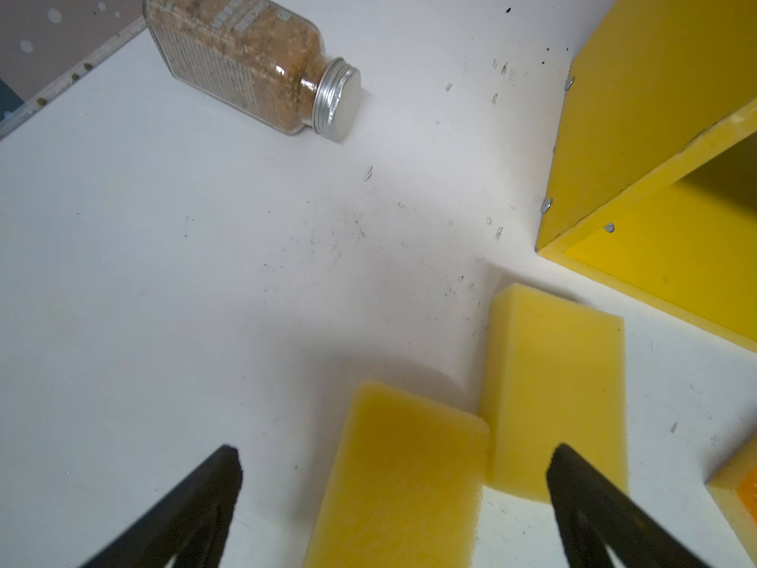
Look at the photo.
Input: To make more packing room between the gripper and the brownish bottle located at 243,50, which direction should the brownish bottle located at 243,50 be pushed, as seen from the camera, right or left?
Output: left
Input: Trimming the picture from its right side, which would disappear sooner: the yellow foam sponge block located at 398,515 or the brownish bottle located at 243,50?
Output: the yellow foam sponge block
